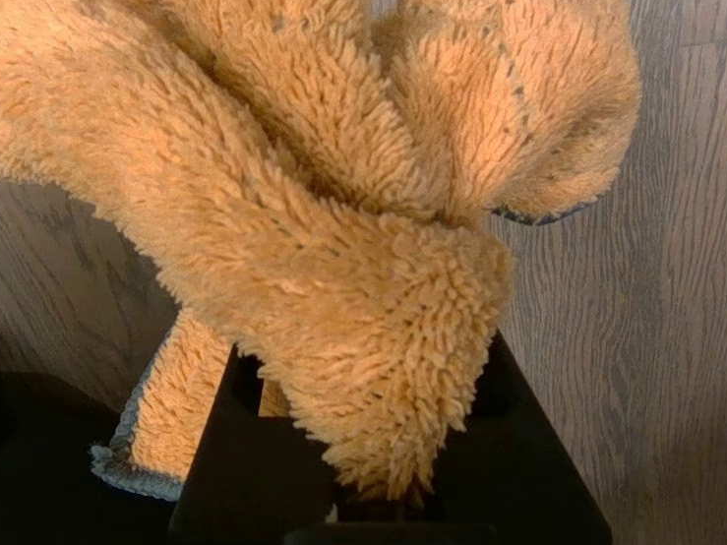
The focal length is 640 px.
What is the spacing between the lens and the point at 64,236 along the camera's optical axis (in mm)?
459

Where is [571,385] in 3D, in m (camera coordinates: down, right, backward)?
(0.094, 0.172, -0.560)

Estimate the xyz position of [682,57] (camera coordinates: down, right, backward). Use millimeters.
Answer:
(-142, 208, -429)

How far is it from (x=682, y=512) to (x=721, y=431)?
9.9 cm

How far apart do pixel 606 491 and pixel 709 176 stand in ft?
1.011

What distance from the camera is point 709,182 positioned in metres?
0.475

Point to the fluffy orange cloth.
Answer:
(262,132)

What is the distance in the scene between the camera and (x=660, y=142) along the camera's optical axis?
45.6cm

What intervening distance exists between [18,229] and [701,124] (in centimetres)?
49.9

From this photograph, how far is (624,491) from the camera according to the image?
2.036ft

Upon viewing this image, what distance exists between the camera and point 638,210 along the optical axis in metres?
0.482

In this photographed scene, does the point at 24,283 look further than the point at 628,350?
No

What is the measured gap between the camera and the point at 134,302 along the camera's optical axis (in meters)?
0.490

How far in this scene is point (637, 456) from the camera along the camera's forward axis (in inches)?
23.63

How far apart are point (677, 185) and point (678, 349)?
5.82 inches

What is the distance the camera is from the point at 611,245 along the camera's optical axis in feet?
1.625
